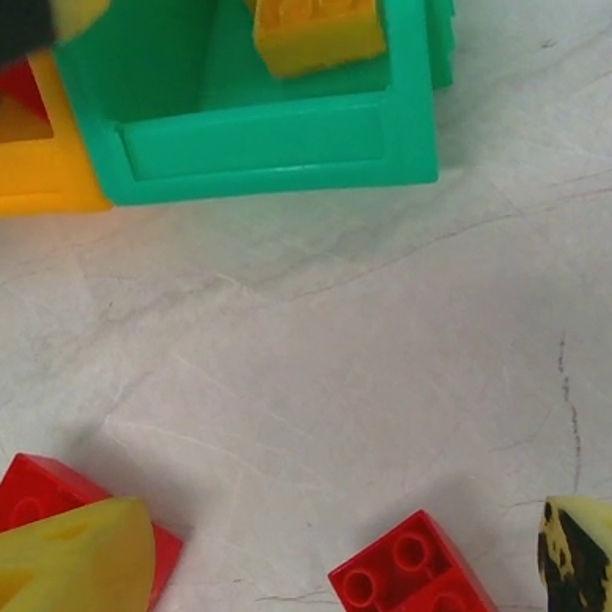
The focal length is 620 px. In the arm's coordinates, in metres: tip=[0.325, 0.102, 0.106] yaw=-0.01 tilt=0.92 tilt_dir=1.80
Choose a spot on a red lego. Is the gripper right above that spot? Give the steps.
Red lego: at (429, 597)
Going straight down, the gripper lands at: (435, 546)
Gap right in the image ≈ -0.002 m
Gap up in the image ≈ -0.012 m
Image right, in the arm's axes = (cos(yaw), sin(yaw)) = (cos(-0.01), sin(-0.01)) = (1.000, -0.010)
Image up, in the arm's axes = (-sin(yaw), cos(yaw)) = (0.010, 1.000)
Move = gap right × image right + gap up × image up = -0.002 × (1.000, -0.010) + (-0.012) × (0.010, 1.000) = (-0.002, -0.012) m
Target = tip + move = (0.325, 0.102) + (-0.002, -0.012) = (0.323, 0.090) m
Length of the move = √((-0.002)² + (-0.012)²) = 0.012 m
Lined up (within 0.02 m)? 0.012 < 0.02, so yes
